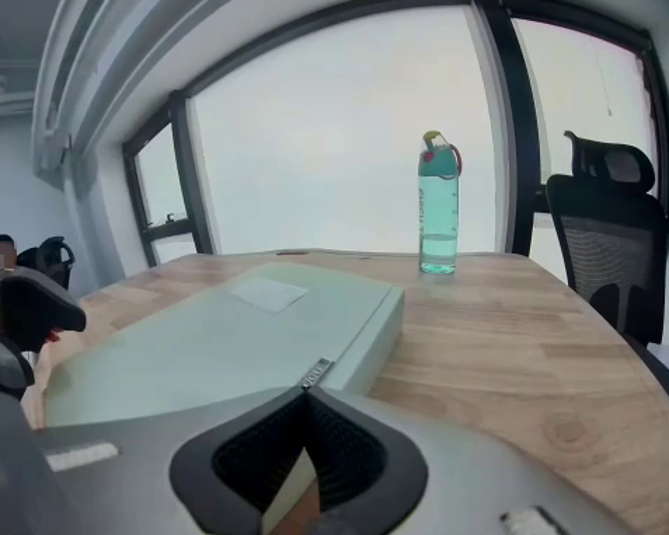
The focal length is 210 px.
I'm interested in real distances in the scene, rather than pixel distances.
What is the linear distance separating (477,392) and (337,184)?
2.965 feet

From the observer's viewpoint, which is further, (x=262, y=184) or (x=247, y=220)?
(x=247, y=220)

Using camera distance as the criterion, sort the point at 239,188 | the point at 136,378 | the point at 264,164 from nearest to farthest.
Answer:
1. the point at 136,378
2. the point at 264,164
3. the point at 239,188

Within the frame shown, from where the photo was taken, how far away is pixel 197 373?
0.398 ft

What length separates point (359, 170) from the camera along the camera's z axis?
2.825 ft

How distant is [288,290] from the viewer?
23.8 cm

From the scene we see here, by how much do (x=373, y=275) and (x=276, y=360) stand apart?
1.087ft

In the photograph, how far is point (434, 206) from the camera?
38.6 cm

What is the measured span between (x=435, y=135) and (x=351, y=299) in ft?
1.133

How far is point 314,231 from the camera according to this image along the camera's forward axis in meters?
1.025

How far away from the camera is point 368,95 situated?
0.740 meters

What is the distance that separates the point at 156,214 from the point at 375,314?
2025mm

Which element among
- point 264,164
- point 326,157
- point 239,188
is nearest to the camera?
point 326,157

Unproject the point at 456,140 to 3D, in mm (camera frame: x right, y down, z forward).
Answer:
(471, -483, 700)

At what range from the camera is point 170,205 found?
130.3 centimetres

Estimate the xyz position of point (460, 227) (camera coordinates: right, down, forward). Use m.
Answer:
(0.511, -0.165, 0.802)

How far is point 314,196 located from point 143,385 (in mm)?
959

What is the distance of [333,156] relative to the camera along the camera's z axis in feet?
2.864

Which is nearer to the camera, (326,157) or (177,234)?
(326,157)

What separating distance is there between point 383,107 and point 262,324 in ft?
3.060

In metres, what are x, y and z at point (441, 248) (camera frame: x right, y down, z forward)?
(0.211, -0.039, 0.403)

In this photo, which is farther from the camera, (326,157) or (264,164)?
(264,164)

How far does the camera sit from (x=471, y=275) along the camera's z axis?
0.401 m
